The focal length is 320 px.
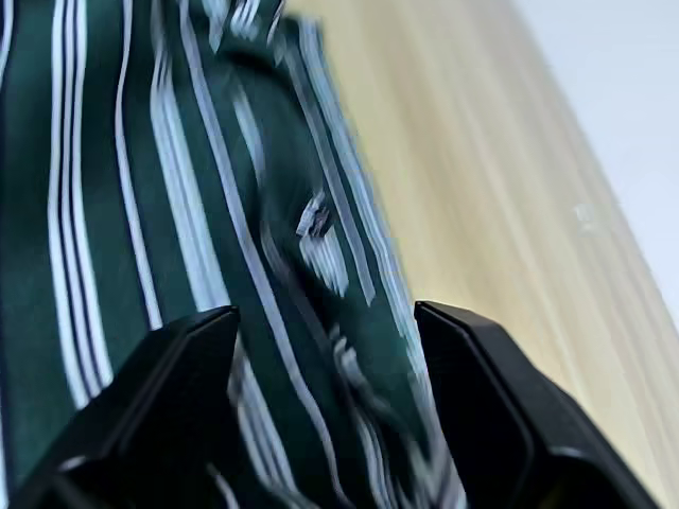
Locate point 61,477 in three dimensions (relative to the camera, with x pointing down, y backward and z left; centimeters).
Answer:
(3.0, -4.6, 4.1)

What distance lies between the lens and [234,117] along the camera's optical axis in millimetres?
150

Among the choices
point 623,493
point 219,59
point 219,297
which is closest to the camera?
point 623,493

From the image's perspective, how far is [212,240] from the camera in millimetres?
123

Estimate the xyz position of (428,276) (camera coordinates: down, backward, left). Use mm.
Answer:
(1, -197, -55)

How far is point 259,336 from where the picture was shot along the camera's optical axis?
117 mm

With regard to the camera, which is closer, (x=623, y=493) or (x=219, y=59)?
(x=623, y=493)

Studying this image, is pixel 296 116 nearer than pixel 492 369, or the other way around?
pixel 492 369

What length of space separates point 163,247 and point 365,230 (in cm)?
10.1

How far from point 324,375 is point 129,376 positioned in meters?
0.07

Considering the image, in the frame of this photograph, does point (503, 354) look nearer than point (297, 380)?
Yes

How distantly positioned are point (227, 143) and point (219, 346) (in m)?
0.10

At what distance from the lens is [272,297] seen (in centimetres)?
12.5

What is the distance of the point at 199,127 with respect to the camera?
0.14 meters

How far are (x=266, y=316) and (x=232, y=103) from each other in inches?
4.12

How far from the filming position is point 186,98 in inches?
5.70

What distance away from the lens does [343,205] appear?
0.18 metres

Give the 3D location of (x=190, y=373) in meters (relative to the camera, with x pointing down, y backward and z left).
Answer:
(0.021, -0.069, 0.032)

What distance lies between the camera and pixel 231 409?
105 mm

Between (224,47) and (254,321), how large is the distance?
14.4cm

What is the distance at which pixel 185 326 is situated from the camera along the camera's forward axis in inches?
2.93

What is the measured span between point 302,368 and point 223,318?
44 mm

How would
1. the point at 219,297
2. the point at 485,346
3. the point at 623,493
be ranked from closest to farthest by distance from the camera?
1. the point at 623,493
2. the point at 485,346
3. the point at 219,297
